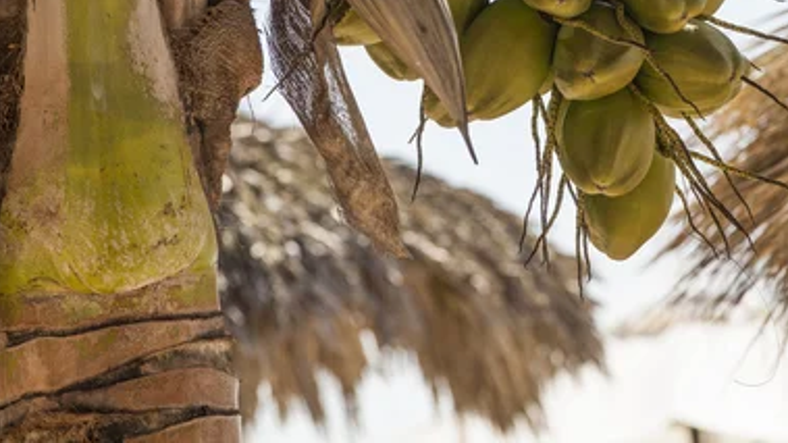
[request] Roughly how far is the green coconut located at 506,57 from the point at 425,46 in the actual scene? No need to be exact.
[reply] 51 centimeters
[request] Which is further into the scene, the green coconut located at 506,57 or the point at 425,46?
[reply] the green coconut located at 506,57
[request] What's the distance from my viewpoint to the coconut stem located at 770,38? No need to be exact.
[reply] 353 centimeters
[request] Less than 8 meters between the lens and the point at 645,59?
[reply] yep
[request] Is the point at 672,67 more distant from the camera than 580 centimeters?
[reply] nope
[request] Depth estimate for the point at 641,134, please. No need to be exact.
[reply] 351 centimeters
